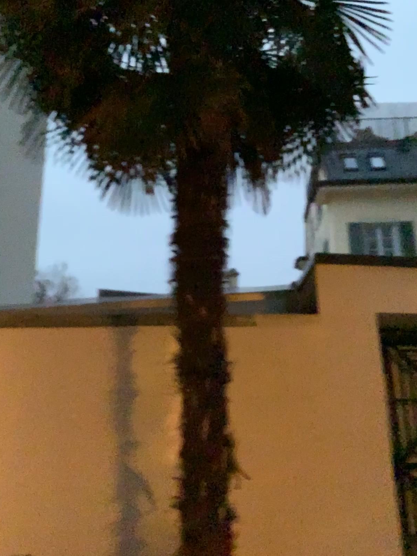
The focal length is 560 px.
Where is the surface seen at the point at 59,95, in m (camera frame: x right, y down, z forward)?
(-0.89, -1.10, 3.35)

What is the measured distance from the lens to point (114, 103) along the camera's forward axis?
10.5 ft

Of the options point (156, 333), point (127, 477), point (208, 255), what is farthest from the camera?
point (156, 333)

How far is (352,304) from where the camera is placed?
3997 mm

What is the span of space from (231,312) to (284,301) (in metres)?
0.76

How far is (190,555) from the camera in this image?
2.82 meters

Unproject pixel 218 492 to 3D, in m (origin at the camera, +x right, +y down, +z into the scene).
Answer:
(0.05, 1.10, 2.90)

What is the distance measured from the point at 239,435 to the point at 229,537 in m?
0.90

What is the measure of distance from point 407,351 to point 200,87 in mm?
2645

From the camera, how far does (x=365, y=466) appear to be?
12.0 feet

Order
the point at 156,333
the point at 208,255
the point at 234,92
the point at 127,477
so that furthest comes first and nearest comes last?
the point at 156,333 → the point at 127,477 → the point at 208,255 → the point at 234,92

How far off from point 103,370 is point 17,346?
601 mm

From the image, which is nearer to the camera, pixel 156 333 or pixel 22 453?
pixel 22 453

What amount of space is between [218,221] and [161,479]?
5.46 feet

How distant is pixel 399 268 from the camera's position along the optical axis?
4145 mm

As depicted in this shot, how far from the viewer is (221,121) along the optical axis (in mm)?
3141

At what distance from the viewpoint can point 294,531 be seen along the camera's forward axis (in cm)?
350

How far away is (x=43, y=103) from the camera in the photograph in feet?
11.6

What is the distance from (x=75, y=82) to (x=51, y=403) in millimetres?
2008

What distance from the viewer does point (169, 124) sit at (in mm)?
2995

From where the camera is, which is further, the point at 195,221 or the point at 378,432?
the point at 378,432

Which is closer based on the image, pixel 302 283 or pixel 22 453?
pixel 22 453

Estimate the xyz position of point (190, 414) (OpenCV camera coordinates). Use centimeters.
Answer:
(-10, 73, 302)
